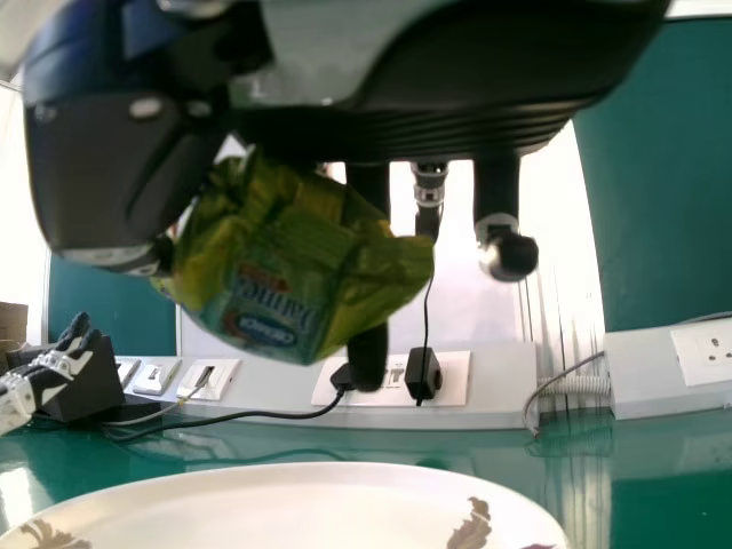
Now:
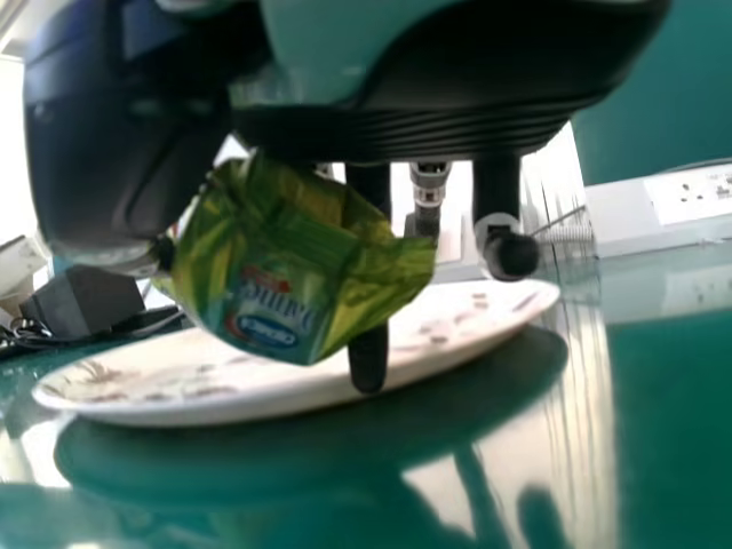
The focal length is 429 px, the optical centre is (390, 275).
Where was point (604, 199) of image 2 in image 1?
[626, 349]
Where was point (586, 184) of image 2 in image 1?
[608, 329]
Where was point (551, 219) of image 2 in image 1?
[567, 365]
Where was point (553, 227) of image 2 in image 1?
[568, 375]
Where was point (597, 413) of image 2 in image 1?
out of view
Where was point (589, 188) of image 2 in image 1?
[611, 334]
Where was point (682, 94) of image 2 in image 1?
[718, 234]
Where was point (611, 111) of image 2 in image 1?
[641, 250]
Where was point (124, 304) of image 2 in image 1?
[103, 394]
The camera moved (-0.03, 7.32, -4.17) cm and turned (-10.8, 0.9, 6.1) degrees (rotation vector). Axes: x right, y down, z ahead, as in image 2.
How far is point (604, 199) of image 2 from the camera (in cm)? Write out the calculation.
In image 1: (626, 349)
Lens distortion: too large to triangulate
Depth ≈ 55.3 cm
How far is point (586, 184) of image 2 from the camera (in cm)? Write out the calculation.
In image 1: (608, 329)
Lens distortion: too large to triangulate
Depth ≈ 60.2 cm
